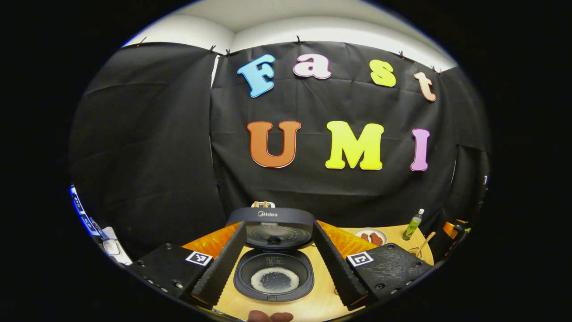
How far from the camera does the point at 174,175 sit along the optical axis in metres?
0.615

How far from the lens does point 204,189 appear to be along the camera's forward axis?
80.7 centimetres

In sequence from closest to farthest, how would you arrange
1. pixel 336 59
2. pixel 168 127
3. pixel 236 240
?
pixel 236 240 < pixel 168 127 < pixel 336 59

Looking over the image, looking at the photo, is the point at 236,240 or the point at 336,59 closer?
the point at 236,240

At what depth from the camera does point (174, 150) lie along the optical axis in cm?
60.5

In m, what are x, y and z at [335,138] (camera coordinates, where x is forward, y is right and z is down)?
(0.712, 0.270, -0.145)

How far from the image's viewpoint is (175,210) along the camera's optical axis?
60.7 cm

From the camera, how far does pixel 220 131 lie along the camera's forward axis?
2.690 ft

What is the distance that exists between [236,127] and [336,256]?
863mm

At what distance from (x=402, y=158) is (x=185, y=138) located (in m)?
1.247

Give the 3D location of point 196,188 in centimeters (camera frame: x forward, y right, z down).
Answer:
(74.9, -54.2, 18.2)

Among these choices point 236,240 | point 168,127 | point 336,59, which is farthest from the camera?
point 336,59

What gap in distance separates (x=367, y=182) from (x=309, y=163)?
0.354 metres

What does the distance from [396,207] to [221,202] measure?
118.6cm

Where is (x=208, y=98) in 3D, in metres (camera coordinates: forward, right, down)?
(0.749, -0.496, -0.481)

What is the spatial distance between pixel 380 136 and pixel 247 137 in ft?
2.508

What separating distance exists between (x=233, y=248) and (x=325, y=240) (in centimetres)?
7.8

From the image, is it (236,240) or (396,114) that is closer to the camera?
(236,240)

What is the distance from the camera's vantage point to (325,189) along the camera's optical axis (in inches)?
29.57

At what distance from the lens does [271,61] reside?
0.693 metres

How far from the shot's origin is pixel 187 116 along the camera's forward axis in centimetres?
64.2

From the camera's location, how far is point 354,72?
615mm
